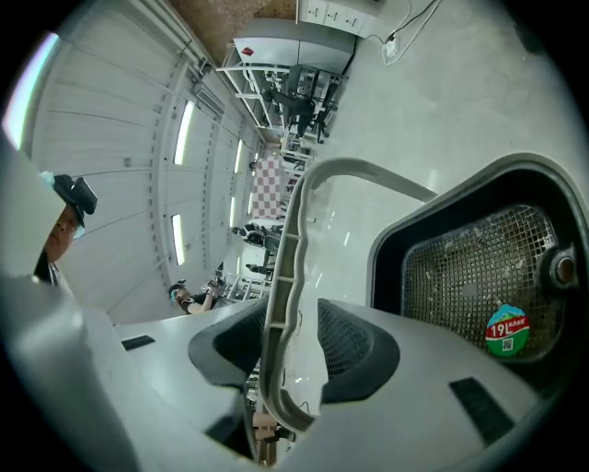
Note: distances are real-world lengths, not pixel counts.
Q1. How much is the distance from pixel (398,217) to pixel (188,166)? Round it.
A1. 4.2 meters.

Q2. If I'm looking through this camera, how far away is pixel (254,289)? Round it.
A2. 4.1 meters.

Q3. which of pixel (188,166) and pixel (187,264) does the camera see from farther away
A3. Pixel (187,264).

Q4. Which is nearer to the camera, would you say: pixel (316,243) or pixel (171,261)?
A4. Pixel (316,243).

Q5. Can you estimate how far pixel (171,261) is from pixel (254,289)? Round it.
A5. 2.5 meters.

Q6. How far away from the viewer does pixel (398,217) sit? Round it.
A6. 0.4 meters.

